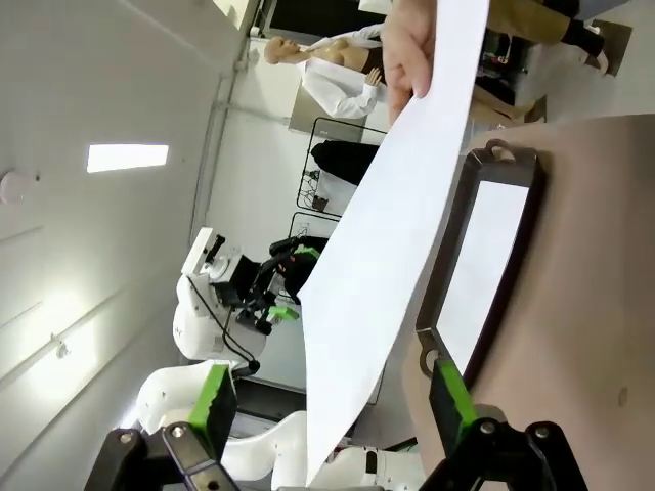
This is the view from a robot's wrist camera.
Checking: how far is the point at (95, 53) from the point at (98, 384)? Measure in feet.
8.4 feet
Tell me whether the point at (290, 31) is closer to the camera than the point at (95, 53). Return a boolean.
false
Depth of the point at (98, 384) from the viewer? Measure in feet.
8.5 feet
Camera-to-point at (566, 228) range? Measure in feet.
1.2 feet
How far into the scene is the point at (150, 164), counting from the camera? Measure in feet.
9.4 feet
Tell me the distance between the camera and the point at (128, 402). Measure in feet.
10.5 feet
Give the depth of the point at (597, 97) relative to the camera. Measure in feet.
4.5 feet
